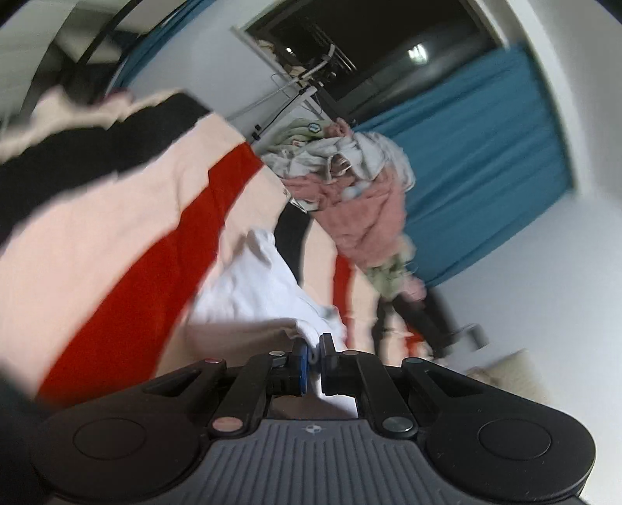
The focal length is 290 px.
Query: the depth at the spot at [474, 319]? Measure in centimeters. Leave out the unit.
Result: 185.4
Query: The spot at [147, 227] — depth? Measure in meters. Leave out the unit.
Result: 0.305
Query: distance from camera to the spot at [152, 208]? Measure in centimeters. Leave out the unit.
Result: 32.6
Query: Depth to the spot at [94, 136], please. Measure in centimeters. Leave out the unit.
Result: 25.1
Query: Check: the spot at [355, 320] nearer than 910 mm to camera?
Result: Yes.
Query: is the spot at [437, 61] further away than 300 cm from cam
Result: No.
